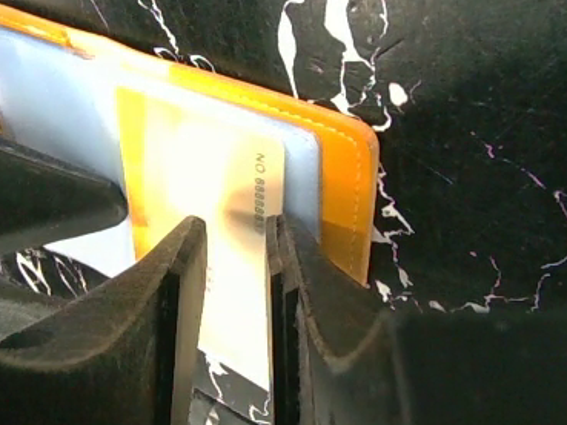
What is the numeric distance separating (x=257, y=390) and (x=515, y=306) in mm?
118

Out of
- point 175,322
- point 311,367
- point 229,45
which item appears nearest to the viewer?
point 311,367

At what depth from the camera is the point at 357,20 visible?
0.371 ft

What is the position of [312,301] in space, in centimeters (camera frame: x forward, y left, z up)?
(9.0, -0.4, -1.3)

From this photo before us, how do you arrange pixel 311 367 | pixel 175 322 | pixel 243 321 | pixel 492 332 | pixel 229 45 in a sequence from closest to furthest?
pixel 492 332, pixel 311 367, pixel 175 322, pixel 229 45, pixel 243 321

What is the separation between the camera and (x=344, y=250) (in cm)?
14.5

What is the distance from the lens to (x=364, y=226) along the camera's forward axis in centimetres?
13.7

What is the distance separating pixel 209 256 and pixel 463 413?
14.5 cm

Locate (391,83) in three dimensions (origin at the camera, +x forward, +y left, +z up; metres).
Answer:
(0.116, -0.021, 0.025)

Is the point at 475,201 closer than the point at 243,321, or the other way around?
the point at 475,201

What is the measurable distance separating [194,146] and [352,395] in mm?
113

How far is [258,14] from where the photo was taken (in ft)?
0.416

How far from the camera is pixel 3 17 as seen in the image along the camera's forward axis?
0.183 m

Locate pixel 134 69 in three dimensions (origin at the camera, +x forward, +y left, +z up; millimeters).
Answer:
(156, 39, 38)

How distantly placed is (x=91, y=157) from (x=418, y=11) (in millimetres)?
119

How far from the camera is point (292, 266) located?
0.108 m

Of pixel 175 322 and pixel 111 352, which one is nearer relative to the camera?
pixel 111 352

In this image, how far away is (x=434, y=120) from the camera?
11.5cm

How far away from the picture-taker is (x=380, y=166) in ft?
0.425

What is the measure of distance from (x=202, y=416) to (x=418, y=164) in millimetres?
191

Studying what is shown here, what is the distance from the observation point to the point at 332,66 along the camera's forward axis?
0.122 m

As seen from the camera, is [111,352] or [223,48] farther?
[223,48]

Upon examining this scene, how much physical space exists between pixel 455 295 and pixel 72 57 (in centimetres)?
12.0
